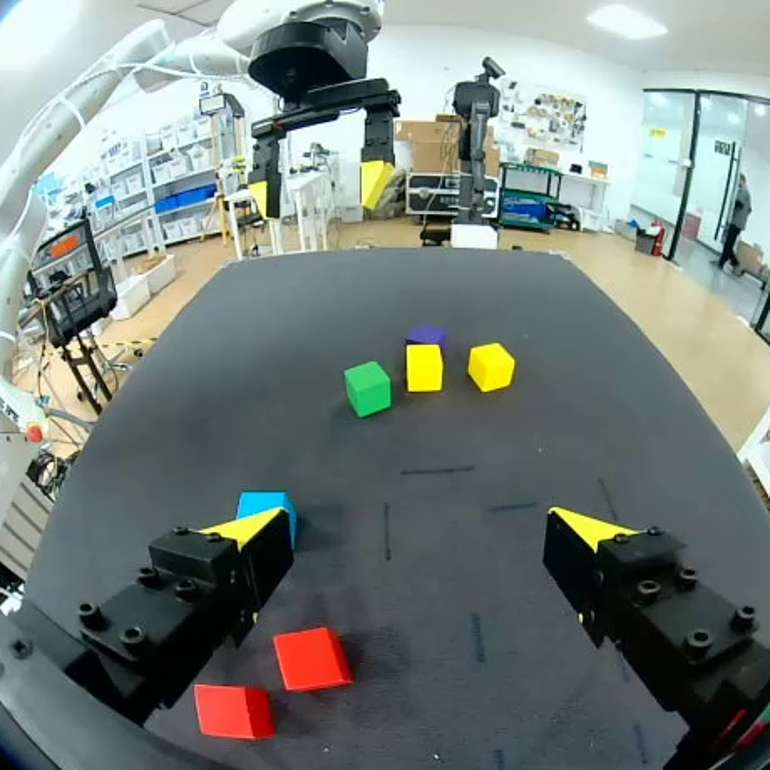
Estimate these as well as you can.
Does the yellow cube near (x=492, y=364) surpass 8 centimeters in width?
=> no
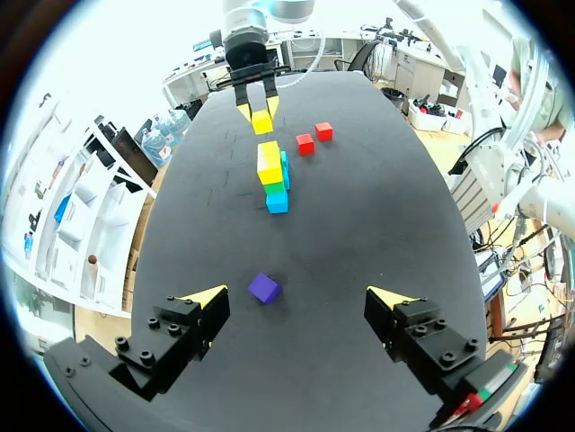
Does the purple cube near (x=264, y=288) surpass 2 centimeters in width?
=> yes
